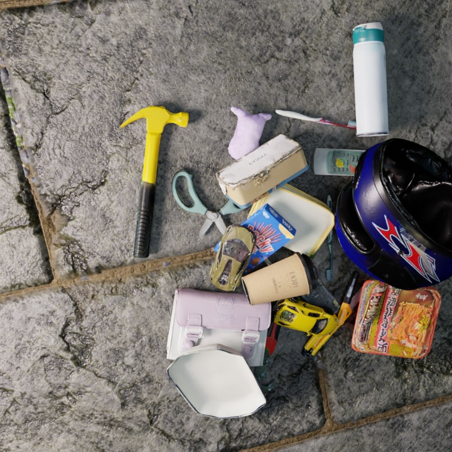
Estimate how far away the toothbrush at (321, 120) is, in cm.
118.9
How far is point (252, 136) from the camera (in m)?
1.133
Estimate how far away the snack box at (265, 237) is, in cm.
116.2
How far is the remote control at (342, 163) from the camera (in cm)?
121.2
